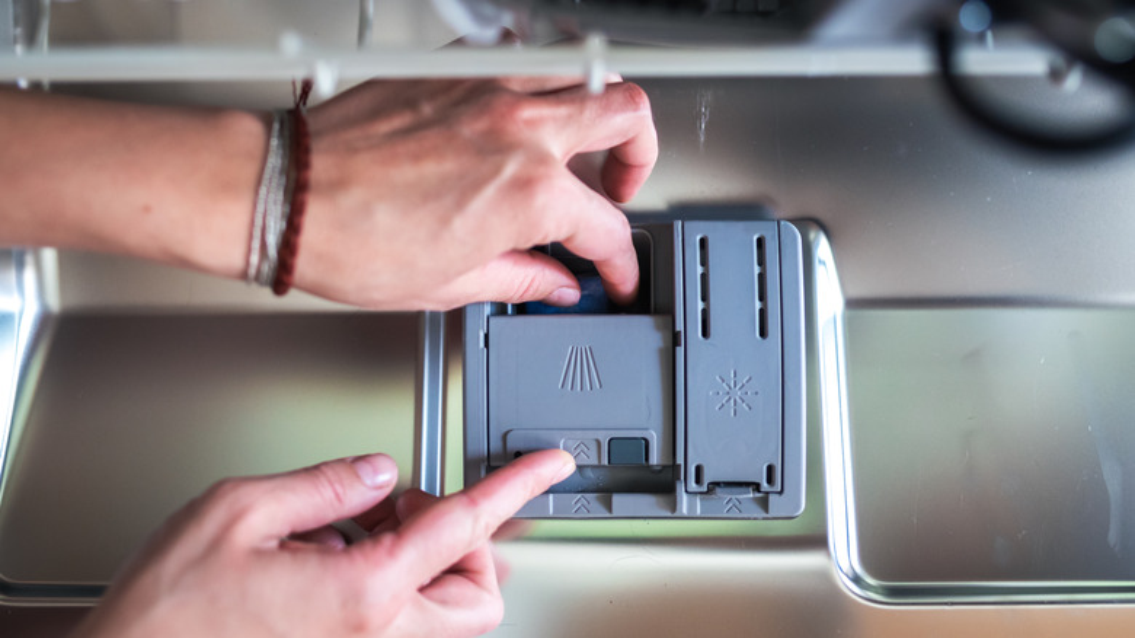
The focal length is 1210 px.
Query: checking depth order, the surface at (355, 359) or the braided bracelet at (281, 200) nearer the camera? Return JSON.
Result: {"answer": "braided bracelet at (281, 200)"}
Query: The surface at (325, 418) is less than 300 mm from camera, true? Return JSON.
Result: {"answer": false}
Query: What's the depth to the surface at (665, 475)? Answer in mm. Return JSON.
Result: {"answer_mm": 580}
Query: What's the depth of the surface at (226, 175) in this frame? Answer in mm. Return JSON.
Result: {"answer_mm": 459}
